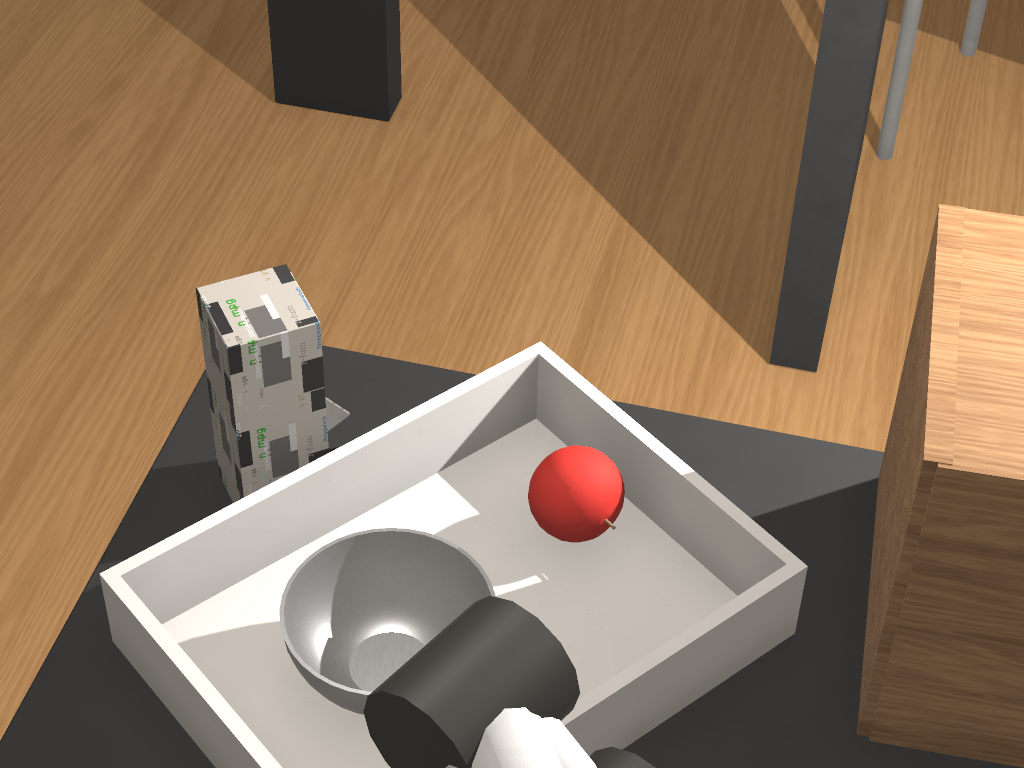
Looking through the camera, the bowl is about 1.39 meters away.
